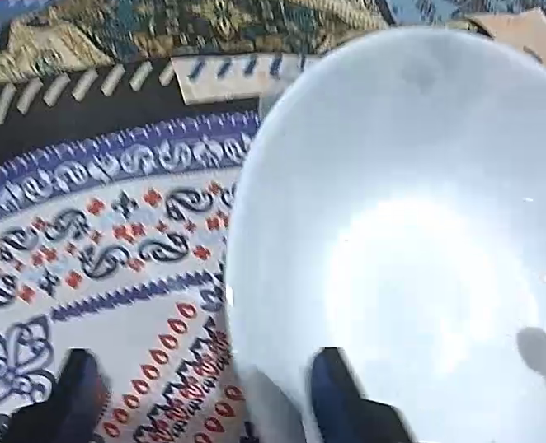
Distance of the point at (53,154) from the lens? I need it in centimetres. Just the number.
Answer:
15.3
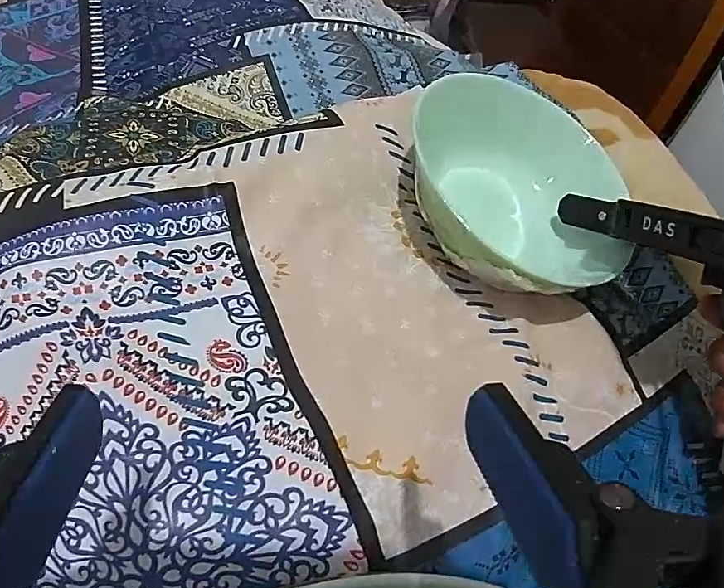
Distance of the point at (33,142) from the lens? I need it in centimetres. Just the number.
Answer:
27.5
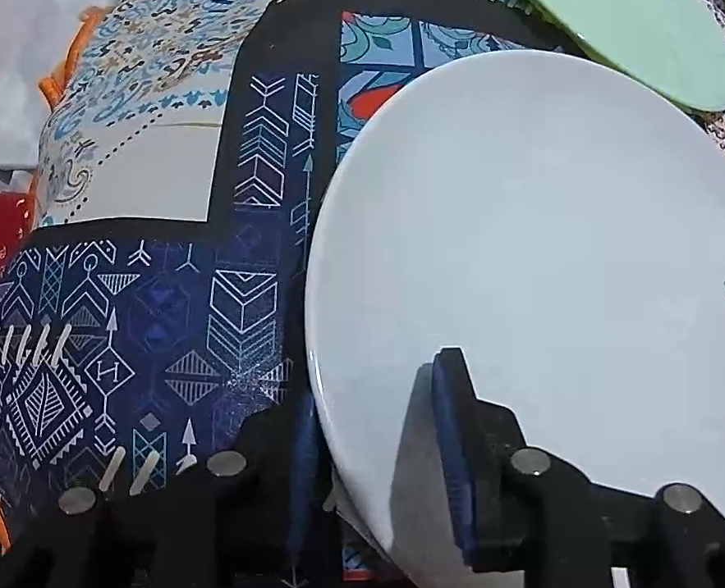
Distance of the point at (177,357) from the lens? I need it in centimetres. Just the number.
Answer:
12.8
